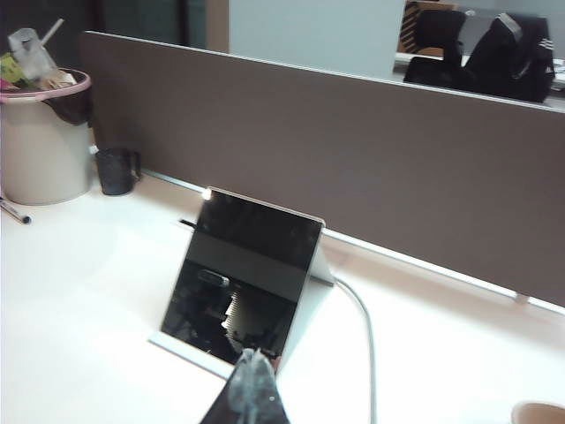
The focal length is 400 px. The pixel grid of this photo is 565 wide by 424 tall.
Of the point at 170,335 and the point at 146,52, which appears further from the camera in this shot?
the point at 146,52

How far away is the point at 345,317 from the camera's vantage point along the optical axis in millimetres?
662

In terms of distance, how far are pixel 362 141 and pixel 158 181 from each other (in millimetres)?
587

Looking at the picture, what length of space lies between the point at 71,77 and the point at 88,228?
0.352 meters

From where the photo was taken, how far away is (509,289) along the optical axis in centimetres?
71.6

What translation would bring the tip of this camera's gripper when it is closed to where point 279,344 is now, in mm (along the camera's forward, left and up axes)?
(457, 2, -146)

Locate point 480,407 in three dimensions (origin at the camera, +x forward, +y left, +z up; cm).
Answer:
(53.2, -25.5, -26.0)

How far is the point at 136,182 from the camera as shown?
104.5cm

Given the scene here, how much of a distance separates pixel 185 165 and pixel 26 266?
1.317ft

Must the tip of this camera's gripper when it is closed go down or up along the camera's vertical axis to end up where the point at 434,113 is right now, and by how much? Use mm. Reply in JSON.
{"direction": "up", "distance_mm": 193}

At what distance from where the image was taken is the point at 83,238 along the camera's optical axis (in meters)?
0.818

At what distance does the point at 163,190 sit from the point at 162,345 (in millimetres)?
518

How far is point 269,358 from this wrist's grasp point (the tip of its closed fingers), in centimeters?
48.8

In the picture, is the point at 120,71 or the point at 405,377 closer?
the point at 405,377

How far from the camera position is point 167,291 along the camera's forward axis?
2.274ft

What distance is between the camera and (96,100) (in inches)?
41.17

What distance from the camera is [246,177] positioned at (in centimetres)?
90.8

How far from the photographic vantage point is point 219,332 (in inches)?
22.80

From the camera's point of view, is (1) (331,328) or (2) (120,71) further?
(2) (120,71)

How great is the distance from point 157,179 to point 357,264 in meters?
0.594

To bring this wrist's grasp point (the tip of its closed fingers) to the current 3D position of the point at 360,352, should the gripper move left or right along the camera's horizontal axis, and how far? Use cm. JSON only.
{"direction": "right", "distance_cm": 11.8}

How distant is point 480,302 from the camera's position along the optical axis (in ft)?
2.351

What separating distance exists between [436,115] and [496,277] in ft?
1.024

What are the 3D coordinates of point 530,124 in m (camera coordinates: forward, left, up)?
(0.588, -0.354, 0.125)

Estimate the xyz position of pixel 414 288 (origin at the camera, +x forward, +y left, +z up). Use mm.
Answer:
(740, -233, -143)
